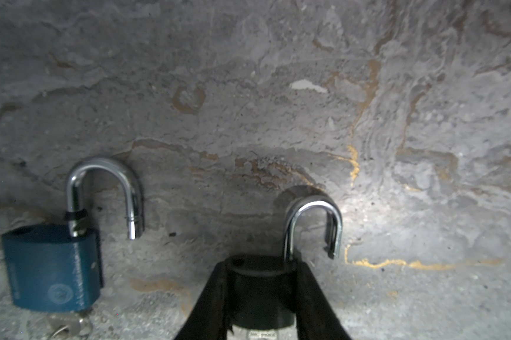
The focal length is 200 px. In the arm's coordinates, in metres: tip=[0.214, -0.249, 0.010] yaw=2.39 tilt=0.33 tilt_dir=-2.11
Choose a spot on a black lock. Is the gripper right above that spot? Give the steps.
Black lock: pixel (261, 292)
Where the gripper would land: (261, 278)
Offset right in the picture ≈ 0.001 m
Offset up in the picture ≈ 0.006 m, ignoring height (the point only appears below the landing spot because of the viewpoint)
Picture right, in the arm's axes = (cos(yaw), sin(yaw)) = (cos(2.39), sin(2.39)) = (-0.731, 0.683)
Picture up, in the arm's axes = (-sin(yaw), cos(yaw)) = (-0.683, -0.731)
Move = offset right × picture right + offset up × picture up = 0.001 × (-0.731, 0.683) + 0.006 × (-0.683, -0.731) = (-0.005, -0.004) m
New position = tip + move = (0.214, -0.249) + (-0.005, -0.004) = (0.209, -0.253) m
Distance to move = √((-0.005)² + (-0.004)²) = 0.006 m
Lined up (within 0.02 m)? 0.006 < 0.02, so yes
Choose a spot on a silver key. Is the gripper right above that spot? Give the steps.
Silver key: pixel (262, 336)
Where the gripper would land: (261, 278)
Offset right in the picture ≈ -0.001 m
Offset up in the picture ≈ -0.036 m
Picture right, in the arm's axes = (cos(yaw), sin(yaw)) = (cos(2.39), sin(2.39)) = (-0.731, 0.683)
Picture up, in the arm's axes = (-sin(yaw), cos(yaw)) = (-0.683, -0.731)
Move = offset right × picture right + offset up × picture up = -0.001 × (-0.731, 0.683) + (-0.036) × (-0.683, -0.731) = (0.025, 0.026) m
New position = tip + move = (0.214, -0.249) + (0.025, 0.026) = (0.239, -0.223) m
Distance to move = √(0.025² + 0.026²) = 0.036 m
Lined up (within 0.02 m)? 0.036 ≥ 0.02, so no
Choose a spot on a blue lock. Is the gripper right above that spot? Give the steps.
Blue lock: pixel (52, 267)
Where the gripper would land: (261, 278)
Offset right in the picture ≈ -0.096 m
Offset up in the picture ≈ 0.007 m
Picture right, in the arm's axes = (cos(yaw), sin(yaw)) = (cos(2.39), sin(2.39)) = (-0.731, 0.683)
Picture up, in the arm's axes = (-sin(yaw), cos(yaw)) = (-0.683, -0.731)
Move = offset right × picture right + offset up × picture up = -0.096 × (-0.731, 0.683) + 0.007 × (-0.683, -0.731) = (0.065, -0.071) m
New position = tip + move = (0.214, -0.249) + (0.065, -0.071) = (0.279, -0.320) m
Distance to move = √(0.065² + (-0.071)²) = 0.096 m
Lined up (within 0.02 m)? 0.096 ≥ 0.02, so no
